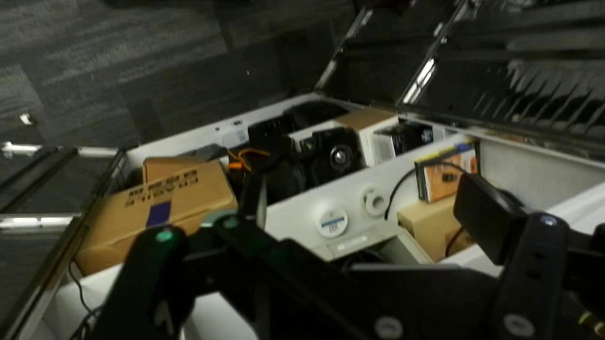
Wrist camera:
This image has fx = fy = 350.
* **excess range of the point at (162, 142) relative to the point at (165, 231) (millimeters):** 1345
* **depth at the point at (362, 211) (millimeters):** 748
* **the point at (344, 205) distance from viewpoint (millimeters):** 731
